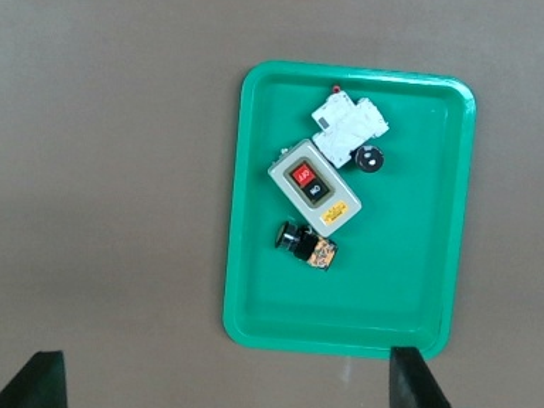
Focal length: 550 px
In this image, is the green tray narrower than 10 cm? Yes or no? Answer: no
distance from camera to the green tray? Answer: 65.4 cm
